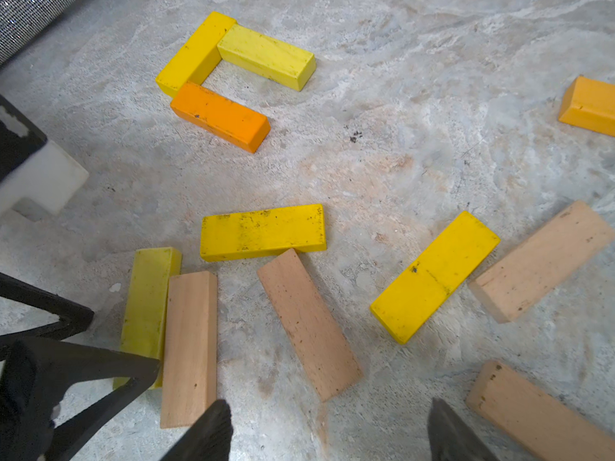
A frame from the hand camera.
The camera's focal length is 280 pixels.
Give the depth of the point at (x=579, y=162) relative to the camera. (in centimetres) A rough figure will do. That's 20 centimetres.
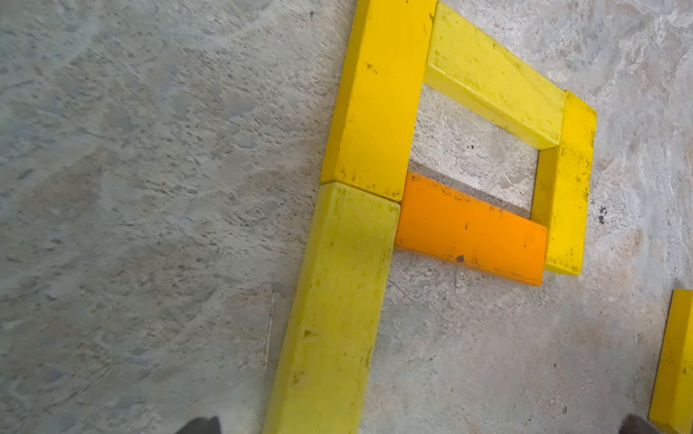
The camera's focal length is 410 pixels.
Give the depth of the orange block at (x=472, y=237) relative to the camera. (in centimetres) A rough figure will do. That's 17 centimetres.
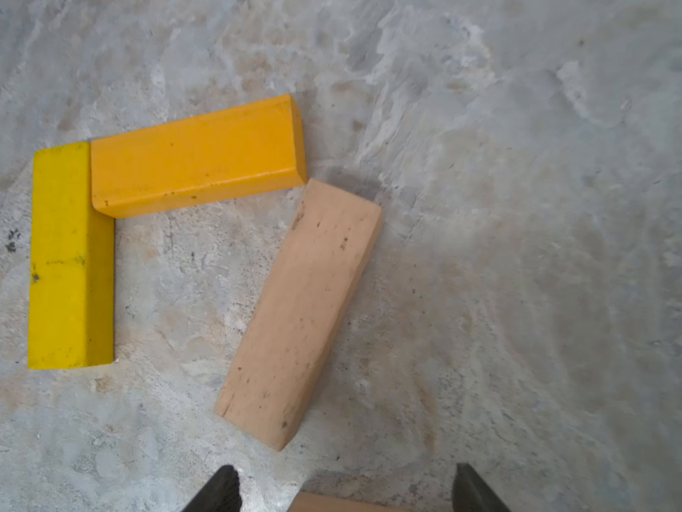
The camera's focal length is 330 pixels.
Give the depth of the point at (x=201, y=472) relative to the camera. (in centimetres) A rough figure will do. That's 13 centimetres.
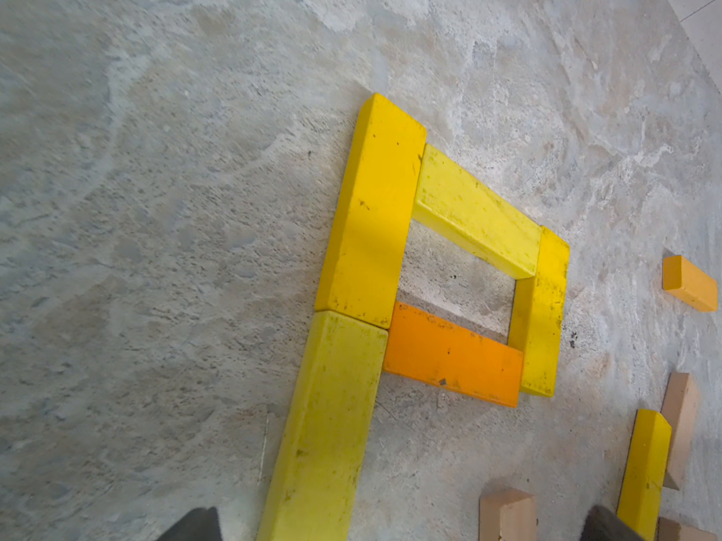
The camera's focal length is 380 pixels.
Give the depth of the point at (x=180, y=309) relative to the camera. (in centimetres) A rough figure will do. That's 13 centimetres.
